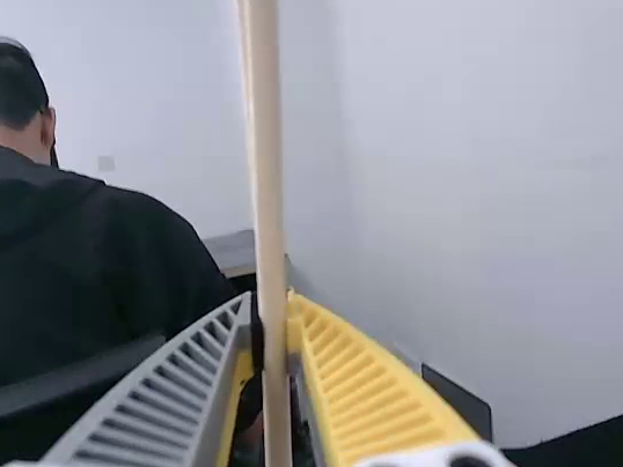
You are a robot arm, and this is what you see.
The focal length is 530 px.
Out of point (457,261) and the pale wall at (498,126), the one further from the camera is point (457,261).
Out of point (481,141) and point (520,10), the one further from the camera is point (481,141).
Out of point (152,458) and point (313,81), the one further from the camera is point (313,81).
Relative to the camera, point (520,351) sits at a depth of 97.9 cm.
